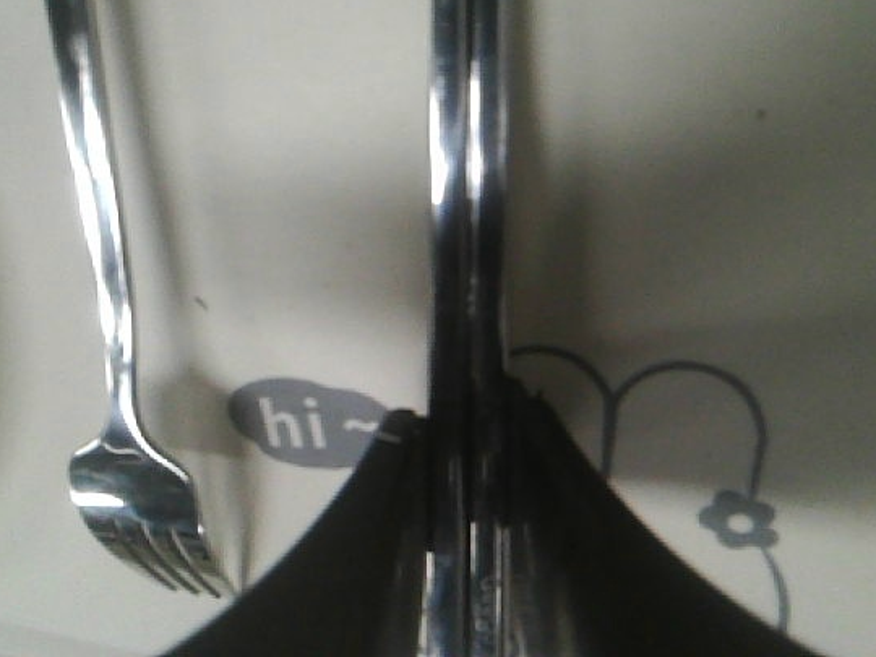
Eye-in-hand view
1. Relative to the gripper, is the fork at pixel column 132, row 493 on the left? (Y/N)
Y.
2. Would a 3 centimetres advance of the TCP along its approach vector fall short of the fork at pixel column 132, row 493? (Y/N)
N.
